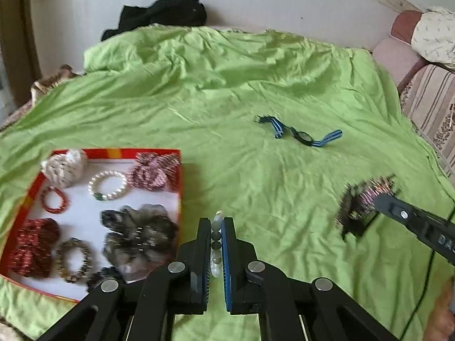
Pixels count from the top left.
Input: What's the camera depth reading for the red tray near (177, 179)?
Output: The depth is 32.8 centimetres.
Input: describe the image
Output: Dark gripper jaws are over a bed with a crumpled green cover, with a red-edged white tray of scrunchies and beaded bands on the left, a blue striped band further back and another dark gripper at the right.
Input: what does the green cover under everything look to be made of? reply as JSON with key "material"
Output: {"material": "fabric"}
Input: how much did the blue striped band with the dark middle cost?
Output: can't tell from the photo
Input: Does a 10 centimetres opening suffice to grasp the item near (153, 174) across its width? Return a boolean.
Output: True
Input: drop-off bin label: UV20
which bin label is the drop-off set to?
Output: The drop-off bin label is UV20.
